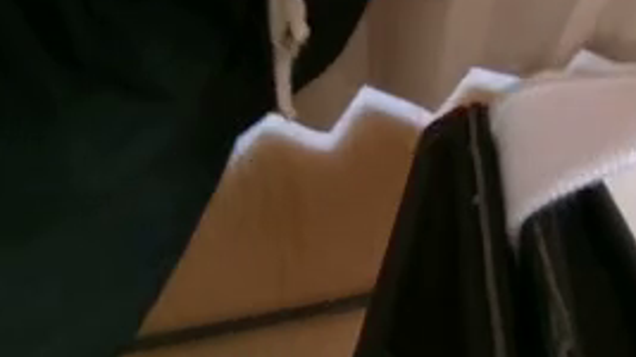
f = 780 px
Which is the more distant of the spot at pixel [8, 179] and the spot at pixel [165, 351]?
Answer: spot at pixel [165, 351]
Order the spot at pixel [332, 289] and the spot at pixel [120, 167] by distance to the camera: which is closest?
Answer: spot at pixel [120, 167]
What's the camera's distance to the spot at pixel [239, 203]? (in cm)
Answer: 118.9
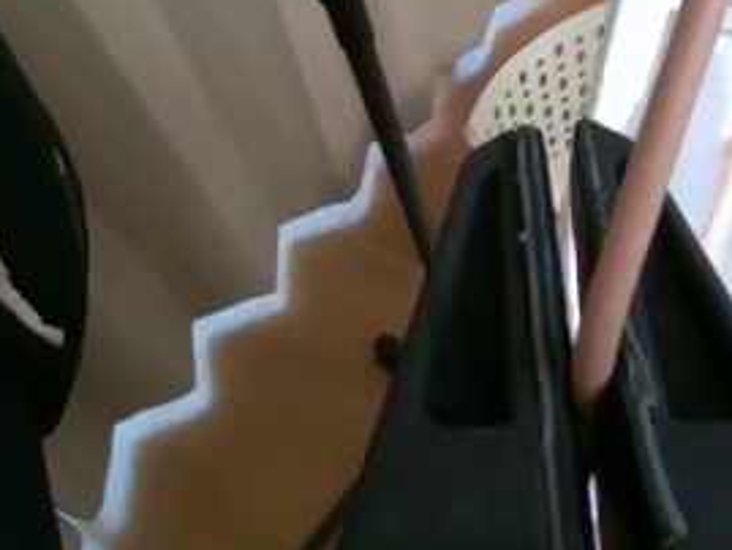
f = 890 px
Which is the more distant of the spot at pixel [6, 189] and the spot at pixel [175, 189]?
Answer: spot at pixel [175, 189]
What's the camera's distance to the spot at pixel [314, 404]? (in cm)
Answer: 121.6
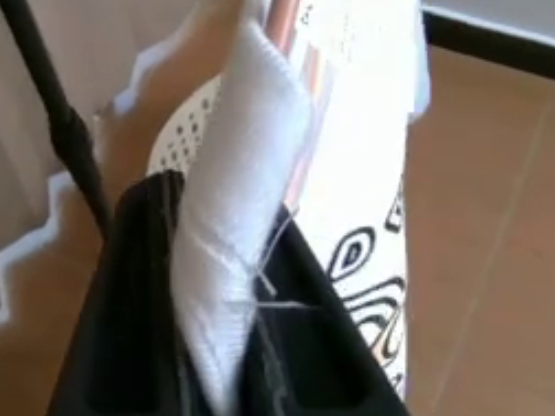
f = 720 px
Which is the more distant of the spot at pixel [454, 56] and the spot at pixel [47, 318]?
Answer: spot at pixel [454, 56]
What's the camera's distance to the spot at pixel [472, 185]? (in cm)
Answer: 143.0
